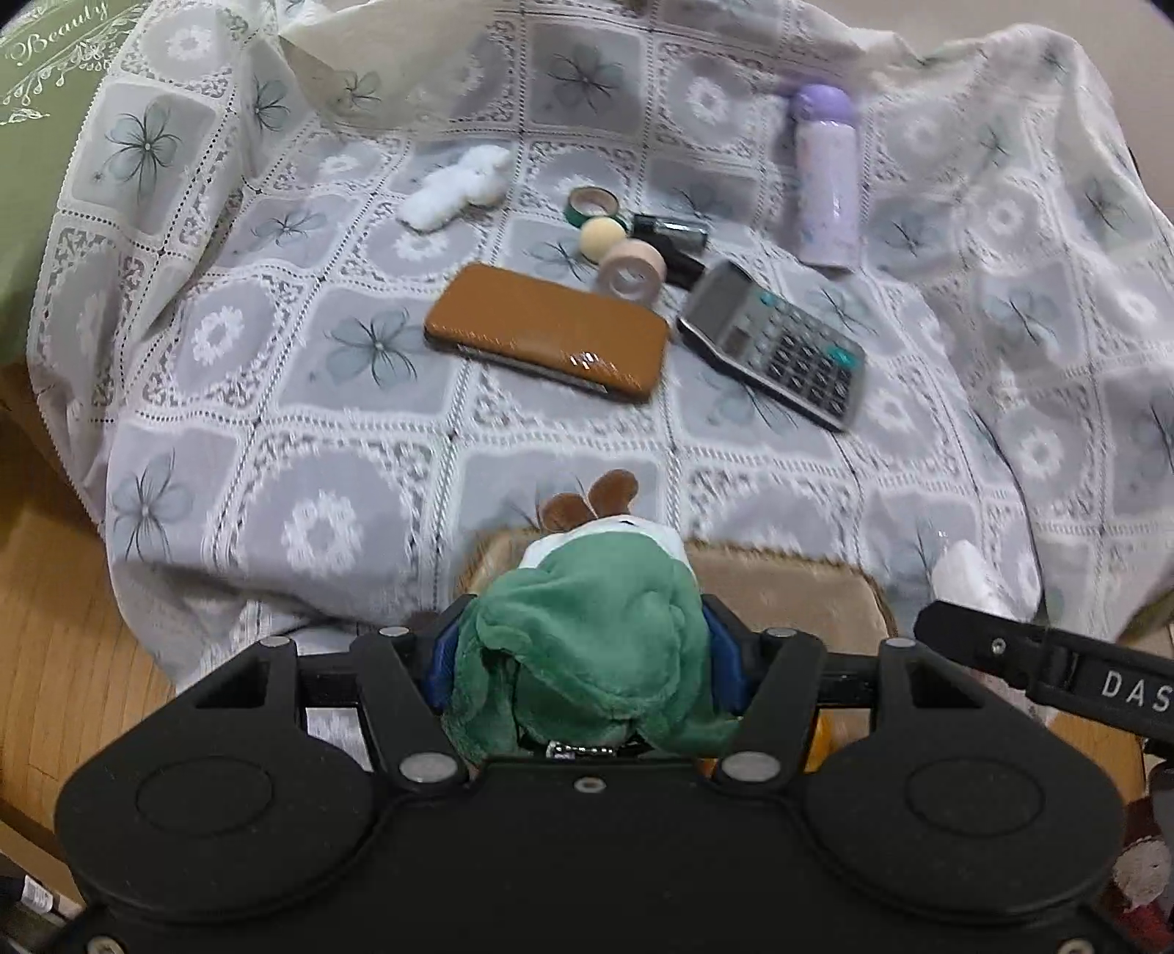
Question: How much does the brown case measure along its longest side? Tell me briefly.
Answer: It's 0.149 meters long.

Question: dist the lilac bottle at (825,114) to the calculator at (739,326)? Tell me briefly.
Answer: Roughly 0.260 meters.

